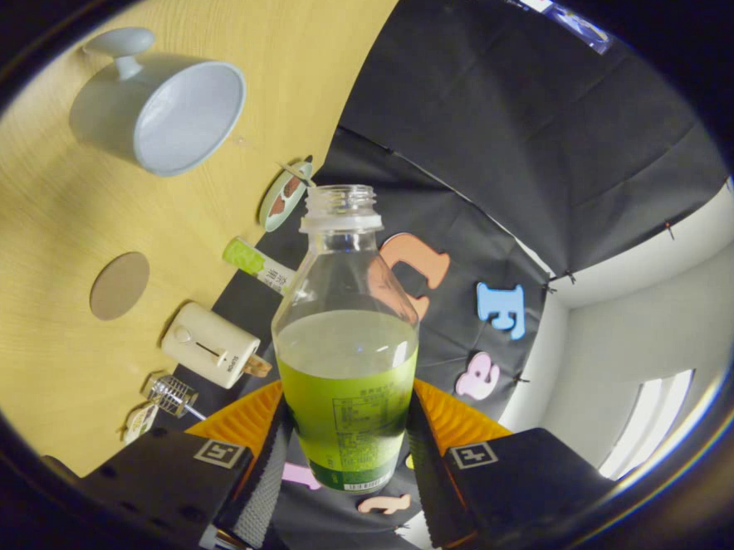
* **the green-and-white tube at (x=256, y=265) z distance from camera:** 48.5 centimeters
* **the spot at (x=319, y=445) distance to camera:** 10.2 centimeters
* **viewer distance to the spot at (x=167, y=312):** 39.8 centimeters
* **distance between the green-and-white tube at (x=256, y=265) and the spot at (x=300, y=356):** 43.9 centimeters
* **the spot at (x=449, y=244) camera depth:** 98.0 centimeters
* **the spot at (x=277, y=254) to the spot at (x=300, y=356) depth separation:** 64.8 centimeters
